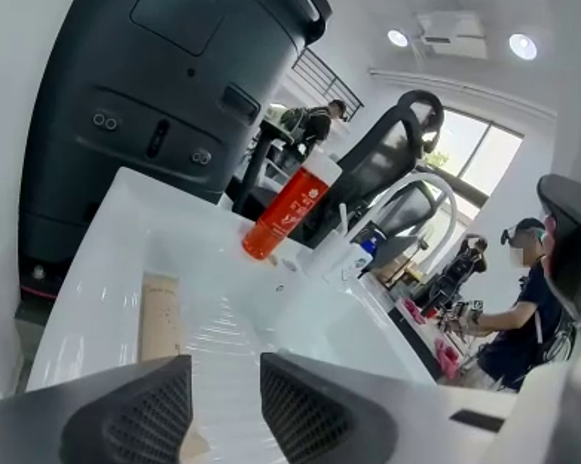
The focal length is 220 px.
- the surface at (x=213, y=94) depth from viewpoint: 43 centimeters
- the surface at (x=364, y=72) depth from viewpoint: 545 centimeters
- the surface at (x=213, y=176) depth from viewpoint: 56 centimeters
- the surface at (x=297, y=268) depth from viewpoint: 50 centimeters
- the surface at (x=31, y=211) depth from viewpoint: 28 centimeters
